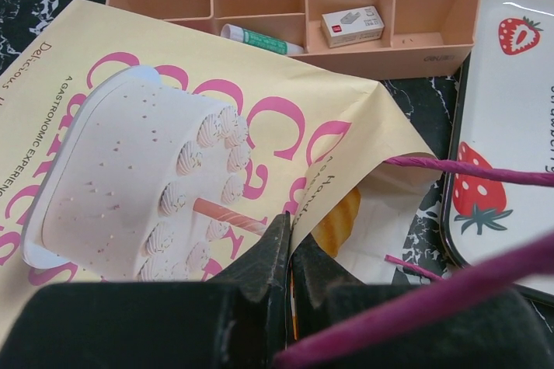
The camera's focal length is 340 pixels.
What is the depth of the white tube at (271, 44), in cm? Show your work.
True span ~ 7.5 cm
Edges: (221, 29), (300, 53)
Apparent span = sqrt((300 - 221)**2 + (53 - 29)**2) = 83 px
Depth = focal length * true span / apparent span = 340 * 7.5 / 83 = 30.7 cm
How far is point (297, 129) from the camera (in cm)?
18.5
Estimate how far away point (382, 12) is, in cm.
32.3
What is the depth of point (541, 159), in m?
0.314
